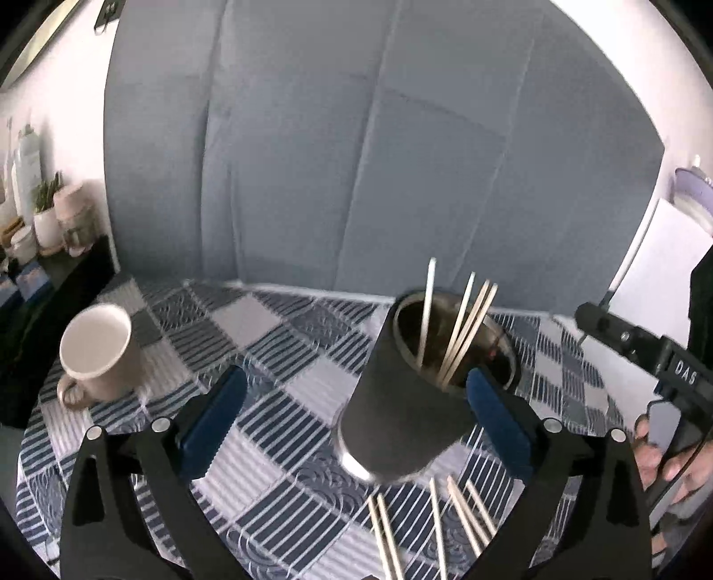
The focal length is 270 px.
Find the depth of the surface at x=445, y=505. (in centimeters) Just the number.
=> 20.9
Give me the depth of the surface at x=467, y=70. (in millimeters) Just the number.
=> 244
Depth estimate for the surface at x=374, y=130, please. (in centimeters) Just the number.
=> 29.2
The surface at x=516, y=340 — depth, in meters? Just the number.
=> 0.465
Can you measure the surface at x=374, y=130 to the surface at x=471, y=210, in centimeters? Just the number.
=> 18.6
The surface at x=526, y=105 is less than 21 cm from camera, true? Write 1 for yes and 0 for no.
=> 0
